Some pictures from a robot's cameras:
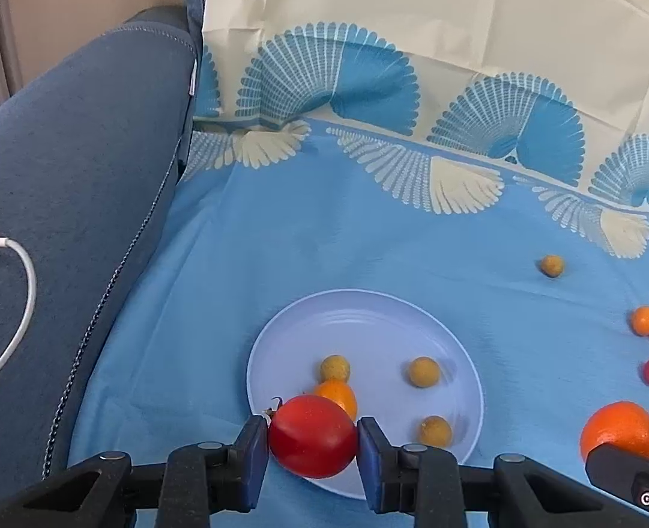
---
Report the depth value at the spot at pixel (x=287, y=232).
48.0 centimeters
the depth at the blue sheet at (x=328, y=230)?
49.2 centimeters
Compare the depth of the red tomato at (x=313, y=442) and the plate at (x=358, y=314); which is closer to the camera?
the red tomato
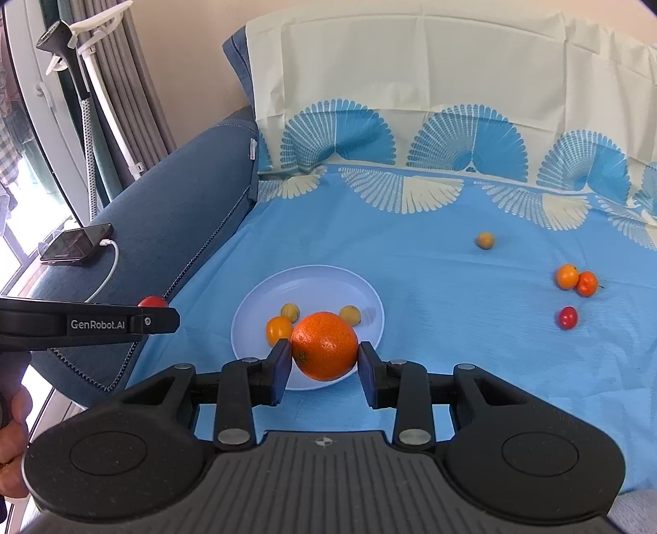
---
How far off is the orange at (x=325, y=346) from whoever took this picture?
13.1 centimeters
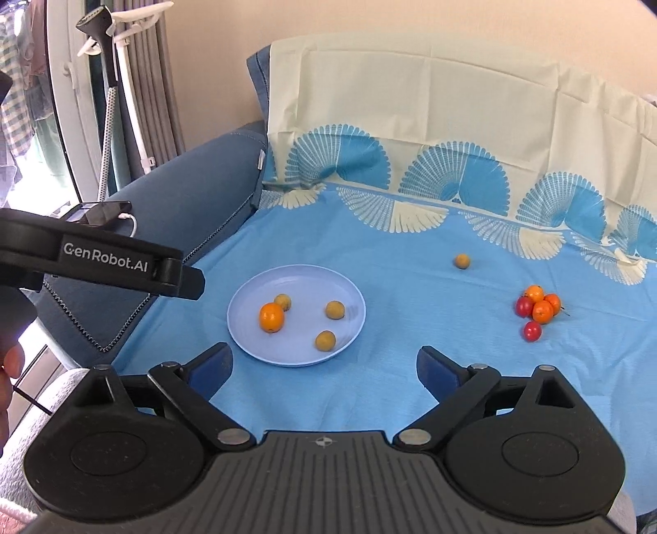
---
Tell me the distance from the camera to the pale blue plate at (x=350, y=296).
45.3 centimeters
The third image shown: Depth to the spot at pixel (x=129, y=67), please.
58.5 centimeters
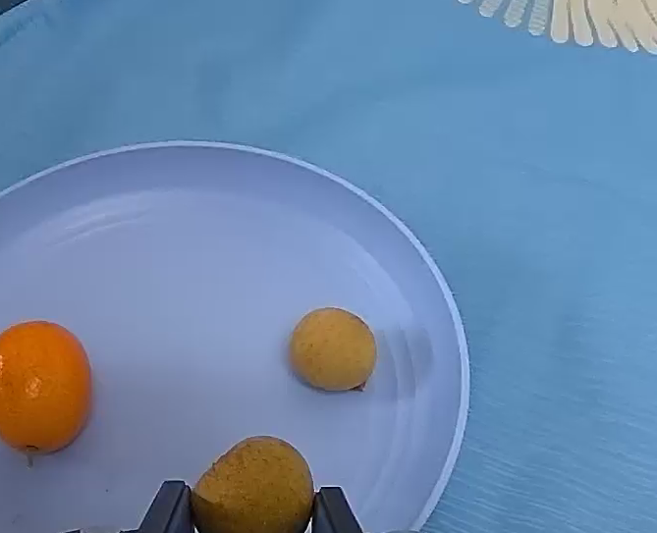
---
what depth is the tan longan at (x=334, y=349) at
22.1 centimeters
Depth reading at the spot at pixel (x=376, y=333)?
23.7 centimeters
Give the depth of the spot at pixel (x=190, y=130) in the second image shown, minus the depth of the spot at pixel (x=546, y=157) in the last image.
59.9 centimeters
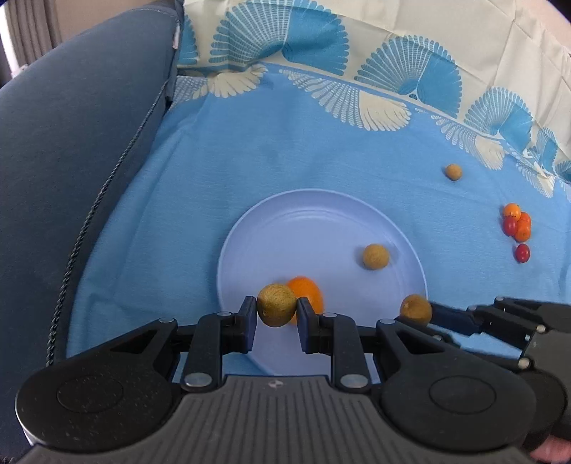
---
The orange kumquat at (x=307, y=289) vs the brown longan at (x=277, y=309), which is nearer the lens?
the brown longan
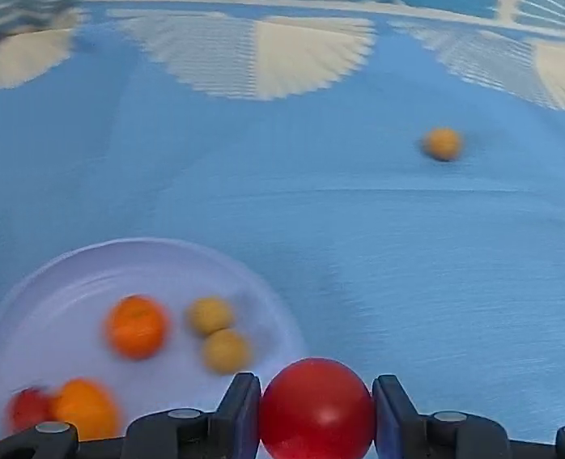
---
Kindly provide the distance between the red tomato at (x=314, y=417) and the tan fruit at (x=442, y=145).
37.7 centimeters
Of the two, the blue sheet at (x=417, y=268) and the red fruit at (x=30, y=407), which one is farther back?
the blue sheet
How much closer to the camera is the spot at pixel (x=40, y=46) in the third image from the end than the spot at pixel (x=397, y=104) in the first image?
25.0 centimeters
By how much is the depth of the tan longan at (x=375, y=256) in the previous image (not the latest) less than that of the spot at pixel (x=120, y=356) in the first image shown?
7.7 centimeters
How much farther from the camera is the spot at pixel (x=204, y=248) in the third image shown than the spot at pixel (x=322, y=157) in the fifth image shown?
21.9 centimeters
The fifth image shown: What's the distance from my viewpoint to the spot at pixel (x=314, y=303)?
19.9 centimeters
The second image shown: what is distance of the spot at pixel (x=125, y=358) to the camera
34.3 centimeters
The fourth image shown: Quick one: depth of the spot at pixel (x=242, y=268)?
25.8 centimeters
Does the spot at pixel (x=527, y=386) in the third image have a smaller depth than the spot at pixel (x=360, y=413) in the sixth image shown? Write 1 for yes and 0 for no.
1
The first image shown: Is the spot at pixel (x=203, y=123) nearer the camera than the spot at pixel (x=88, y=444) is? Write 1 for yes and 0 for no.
0
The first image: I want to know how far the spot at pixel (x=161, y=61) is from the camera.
49.3 centimeters
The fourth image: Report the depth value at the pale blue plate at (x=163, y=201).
27.4 centimeters
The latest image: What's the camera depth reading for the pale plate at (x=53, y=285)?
36.6 centimeters
